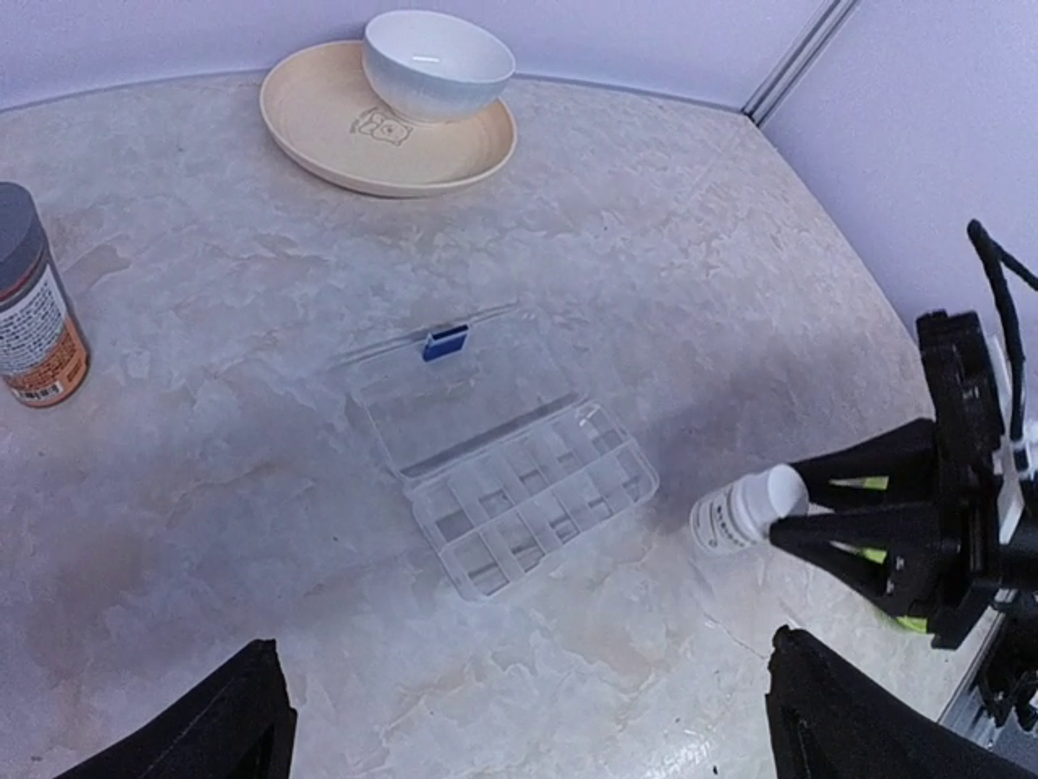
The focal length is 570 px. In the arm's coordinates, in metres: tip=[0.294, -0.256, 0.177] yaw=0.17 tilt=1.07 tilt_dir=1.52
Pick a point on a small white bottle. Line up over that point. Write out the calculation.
Small white bottle: pixel (743, 512)
Spot straight below the gripper: (387, 695)
Gap right in the picture ≈ 0.147 m
Gap up in the picture ≈ 0.078 m
Picture right, in the arm's axes = (cos(yaw), sin(yaw)) = (cos(0.17), sin(0.17)) = (0.986, 0.169)
Picture up, in the arm's axes = (-sin(yaw), cos(yaw)) = (-0.169, 0.986)
Move = gap right * picture right + gap up * picture up = 0.147 * (0.986, 0.169) + 0.078 * (-0.169, 0.986) = (0.132, 0.102) m
Target = tip + move = (0.294, -0.256) + (0.132, 0.102) = (0.426, -0.154) m
Distance to move = sqrt(0.132^2 + 0.102^2) = 0.167 m
Lined up already (within 0.02 m)? 0.167 >= 0.02, so no
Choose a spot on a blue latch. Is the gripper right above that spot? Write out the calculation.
Blue latch: pixel (446, 343)
Spot straight below the gripper: (387, 695)
Gap right in the picture ≈ 0.015 m
Gap up in the picture ≈ 0.185 m
Picture right, in the arm's axes = (cos(yaw), sin(yaw)) = (cos(0.17), sin(0.17)) = (0.986, 0.169)
Picture up, in the arm's axes = (-sin(yaw), cos(yaw)) = (-0.169, 0.986)
Move = gap right * picture right + gap up * picture up = 0.015 * (0.986, 0.169) + 0.185 * (-0.169, 0.986) = (-0.016, 0.185) m
Target = tip + move = (0.294, -0.256) + (-0.016, 0.185) = (0.278, -0.071) m
Distance to move = sqrt((-0.016)^2 + 0.185^2) = 0.186 m
Lined up (within 0.02 m)? 0.186 >= 0.02, so no
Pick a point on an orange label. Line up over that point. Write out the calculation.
Orange label: pixel (33, 301)
Spot straight below the gripper: (387, 695)
Gap right in the picture ≈ -0.178 m
Gap up in the picture ≈ 0.116 m
Picture right, in the arm's axes = (cos(yaw), sin(yaw)) = (cos(0.17), sin(0.17)) = (0.986, 0.169)
Picture up, in the arm's axes = (-sin(yaw), cos(yaw)) = (-0.169, 0.986)
Move = gap right * picture right + gap up * picture up = -0.178 * (0.986, 0.169) + 0.116 * (-0.169, 0.986) = (-0.195, 0.084) m
Target = tip + move = (0.294, -0.256) + (-0.195, 0.084) = (0.099, -0.172) m
Distance to move = sqrt((-0.195)^2 + 0.084^2) = 0.212 m
Lined up already (within 0.02 m)? 0.212 >= 0.02, so no
